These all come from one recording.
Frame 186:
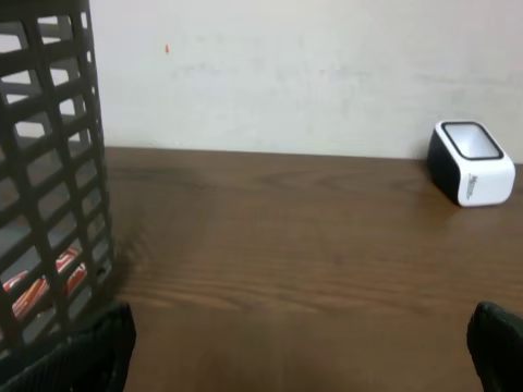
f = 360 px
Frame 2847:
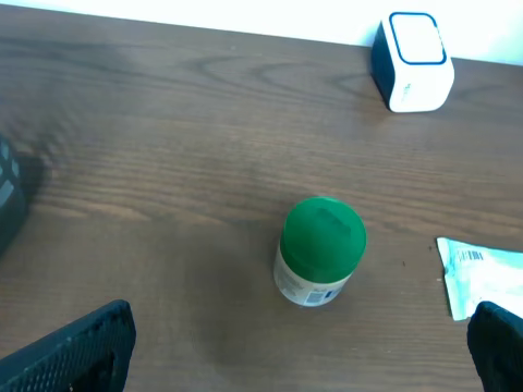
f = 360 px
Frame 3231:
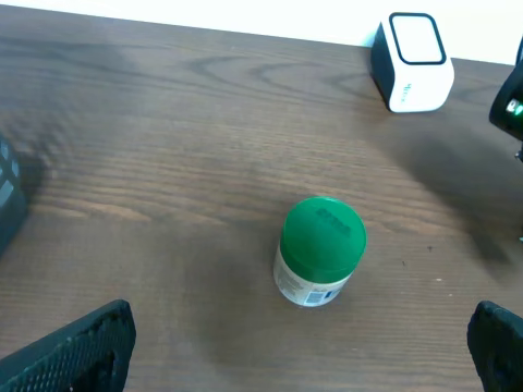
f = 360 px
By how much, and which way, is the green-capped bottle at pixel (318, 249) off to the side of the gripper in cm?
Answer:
1.5 centimetres to the right
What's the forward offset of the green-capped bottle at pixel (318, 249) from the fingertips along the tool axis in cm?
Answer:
14.9 centimetres
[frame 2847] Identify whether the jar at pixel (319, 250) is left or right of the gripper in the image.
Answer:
right
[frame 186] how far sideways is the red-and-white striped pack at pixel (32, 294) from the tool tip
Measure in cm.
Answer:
15.4 centimetres to the left
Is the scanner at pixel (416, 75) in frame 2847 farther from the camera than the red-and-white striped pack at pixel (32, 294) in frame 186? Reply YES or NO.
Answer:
YES
